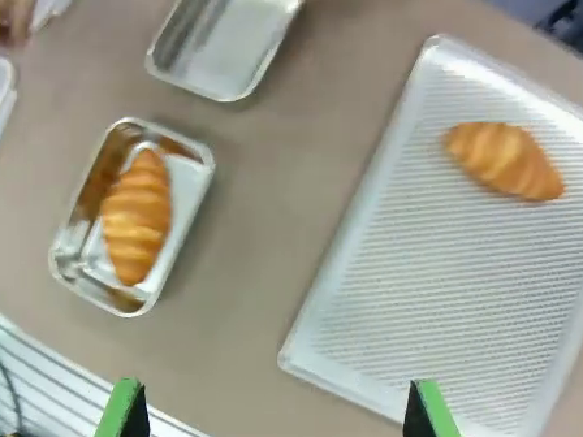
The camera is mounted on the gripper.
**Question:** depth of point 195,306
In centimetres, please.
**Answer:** 49.3 centimetres

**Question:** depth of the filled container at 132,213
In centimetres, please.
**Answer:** 46.5 centimetres

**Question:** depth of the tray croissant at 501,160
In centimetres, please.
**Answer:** 44.5 centimetres

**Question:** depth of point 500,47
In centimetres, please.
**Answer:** 50.4 centimetres

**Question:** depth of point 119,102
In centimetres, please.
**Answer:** 52.3 centimetres

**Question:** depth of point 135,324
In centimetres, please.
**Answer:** 49.4 centimetres

